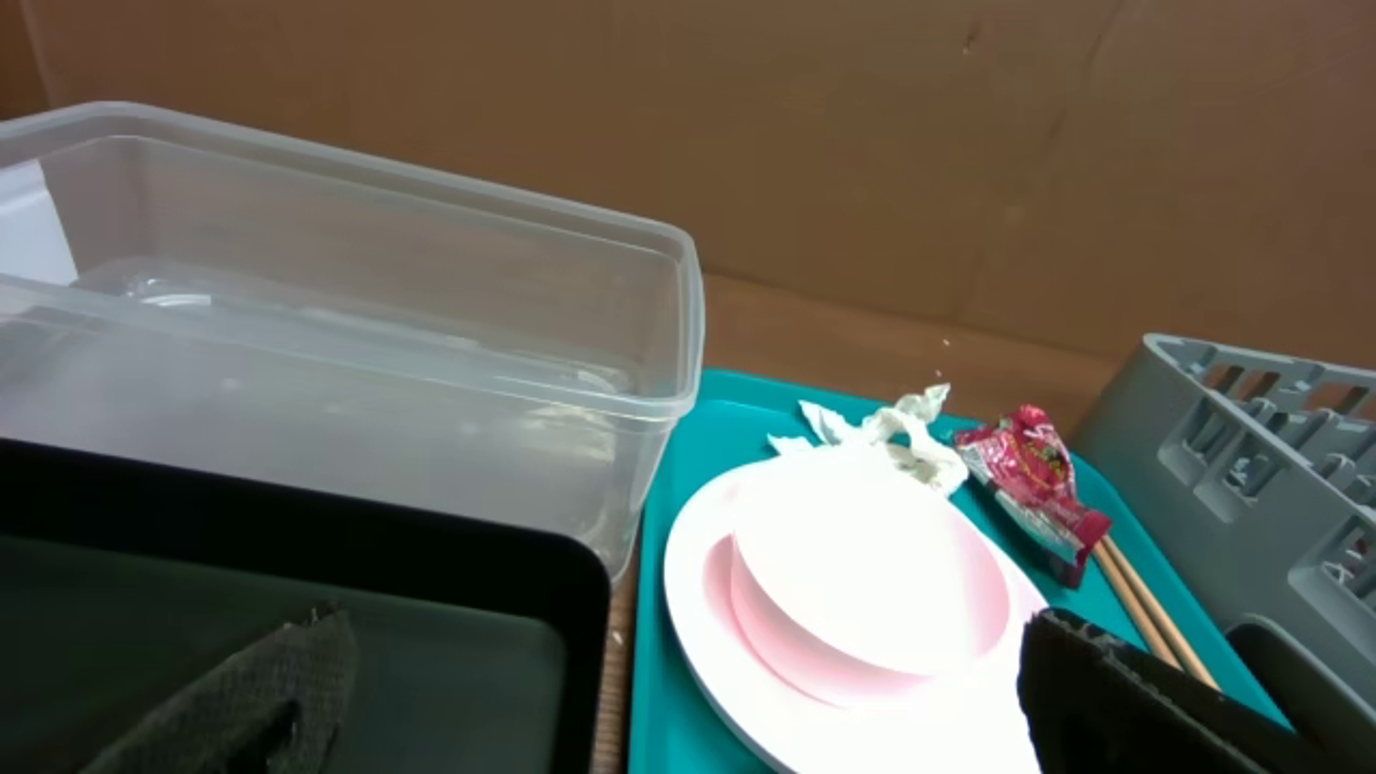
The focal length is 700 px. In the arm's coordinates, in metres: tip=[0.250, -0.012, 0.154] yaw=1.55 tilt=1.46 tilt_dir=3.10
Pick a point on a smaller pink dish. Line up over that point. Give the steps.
Smaller pink dish: pixel (871, 600)
Where the gripper would land: below the picture
Gap right in the picture ≈ 0.108 m
Gap up in the picture ≈ 0.133 m
Picture right, in the arm's axes = (cos(yaw), sin(yaw)) = (cos(1.55), sin(1.55)) = (0.021, 1.000)
Picture up, in the arm's axes = (-sin(yaw), cos(yaw)) = (-1.000, 0.021)
Move = gap right · picture right + gap up · picture up = 0.108 · (0.021, 1.000) + 0.133 · (-1.000, 0.021) = (-0.131, 0.111) m
New position = tip + move = (0.250, -0.012) + (-0.131, 0.111) = (0.119, 0.099) m
Distance to move = √((-0.131)² + 0.111²) = 0.172 m
Lined up before the move (within 0.02 m)? 0.172 ≥ 0.02, so no
